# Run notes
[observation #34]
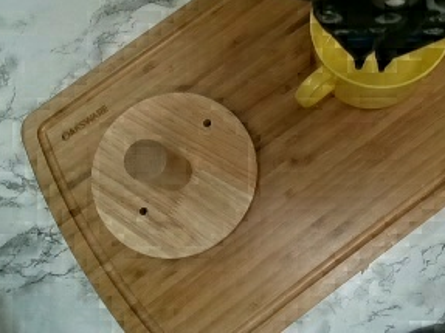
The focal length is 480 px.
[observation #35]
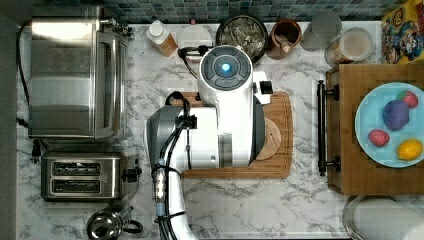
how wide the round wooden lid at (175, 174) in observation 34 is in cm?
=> 14.1
